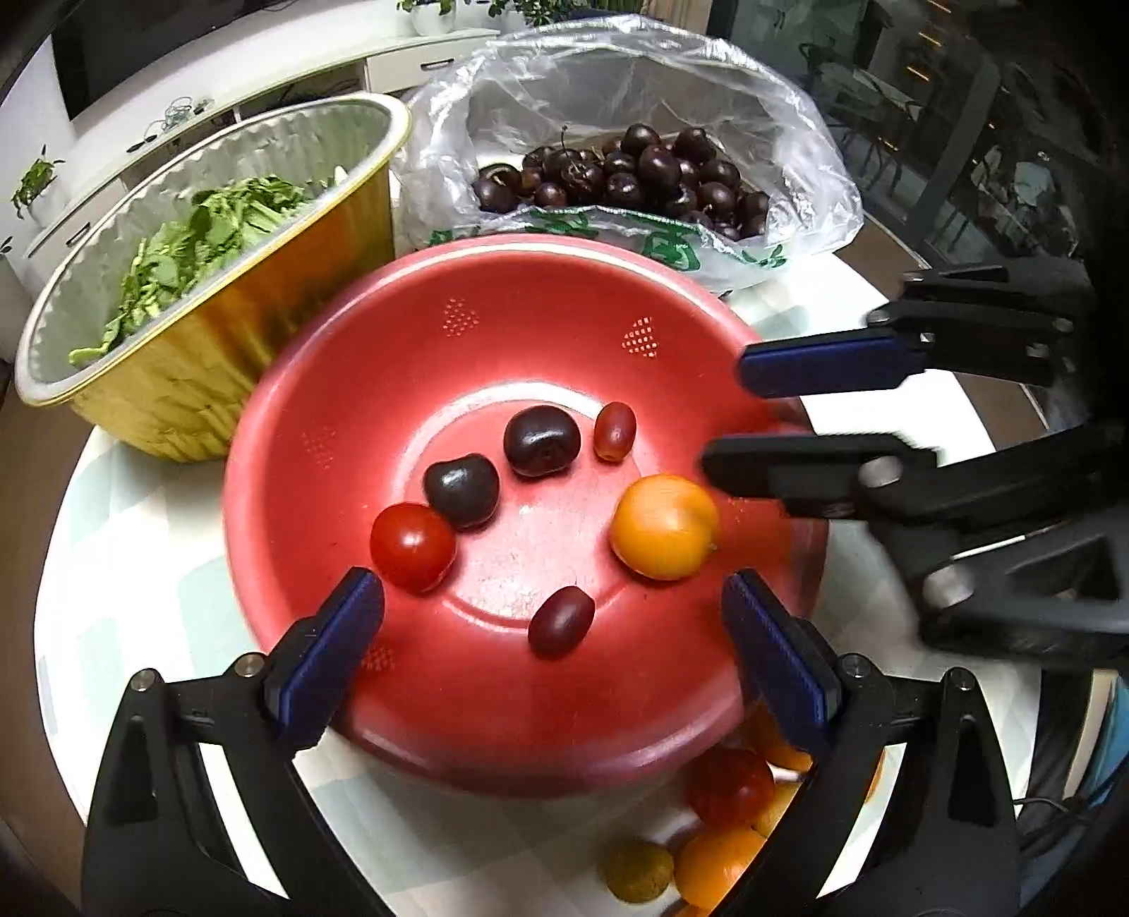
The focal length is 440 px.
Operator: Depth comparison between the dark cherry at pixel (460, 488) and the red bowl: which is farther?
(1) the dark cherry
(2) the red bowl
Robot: 2
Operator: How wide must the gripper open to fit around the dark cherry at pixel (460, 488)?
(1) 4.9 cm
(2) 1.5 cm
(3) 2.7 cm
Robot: 3
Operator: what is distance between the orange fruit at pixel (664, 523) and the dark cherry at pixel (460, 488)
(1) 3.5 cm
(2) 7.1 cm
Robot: 2
